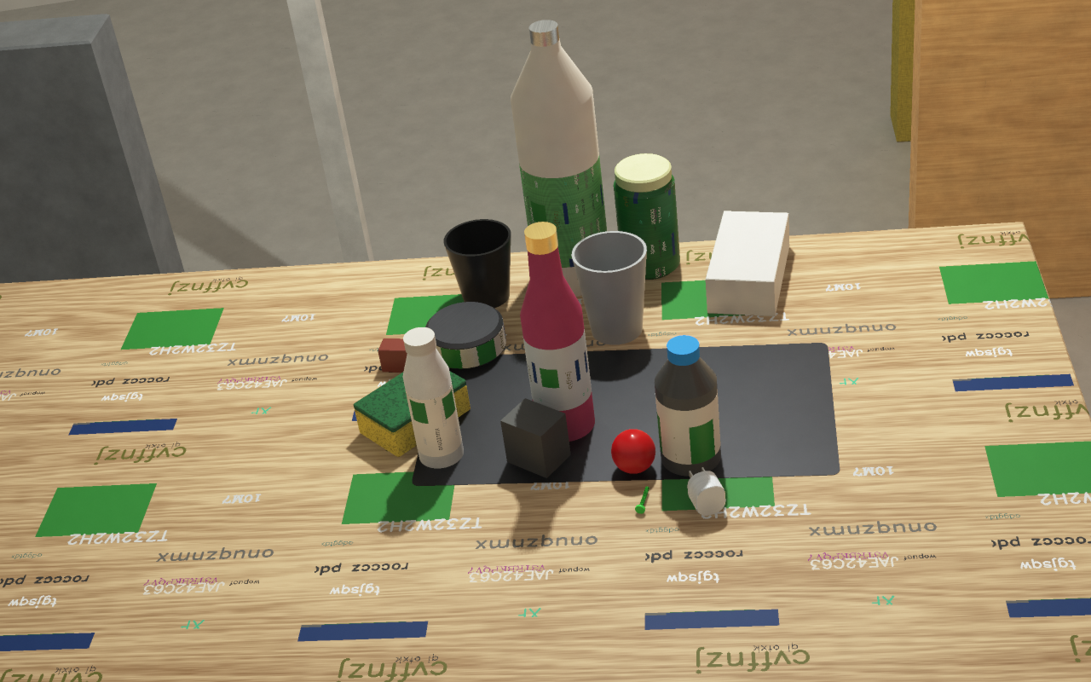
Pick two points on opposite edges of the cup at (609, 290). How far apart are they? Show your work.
True size ≈ 12.1 cm
Endpoints: (609, 231), (609, 343)
Size in the image = 343 − 231 = 112 px
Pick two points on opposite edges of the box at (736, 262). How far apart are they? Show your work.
True size ≈ 8.1 cm
Endpoints: (710, 261), (785, 264)
Size in the image = √((785 − 710)² + (264 − 261)²) = 75 px
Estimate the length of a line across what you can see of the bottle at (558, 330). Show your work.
True size ≈ 5.9 cm
Endpoints: (523, 336), (584, 327)
Size in the image = √((584 − 523)² + (336 − 327)²) = 62 px
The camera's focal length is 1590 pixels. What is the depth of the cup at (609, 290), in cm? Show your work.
Depth = focal length × true size ÷ size in the image = 1590 × 12.1 ÷ 112 = 171.8 cm
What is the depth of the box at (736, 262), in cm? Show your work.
Depth = focal length × true size ÷ size in the image = 1590 × 8.1 ÷ 75 = 171.7 cm
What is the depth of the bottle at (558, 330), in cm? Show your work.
Depth = focal length × true size ÷ size in the image = 1590 × 5.9 ÷ 62 = 151.3 cm
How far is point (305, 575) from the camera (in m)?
1.47
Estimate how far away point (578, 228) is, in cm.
173.8
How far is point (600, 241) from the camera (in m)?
1.70
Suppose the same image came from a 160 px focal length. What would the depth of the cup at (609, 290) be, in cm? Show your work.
Depth = focal length × true size ÷ size in the image = 160 × 12.1 ÷ 112 = 17.3 cm
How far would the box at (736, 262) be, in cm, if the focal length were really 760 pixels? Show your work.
Depth = focal length × true size ÷ size in the image = 760 × 8.1 ÷ 75 = 82.1 cm
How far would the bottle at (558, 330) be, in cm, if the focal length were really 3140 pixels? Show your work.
Depth = focal length × true size ÷ size in the image = 3140 × 5.9 ÷ 62 = 298.8 cm
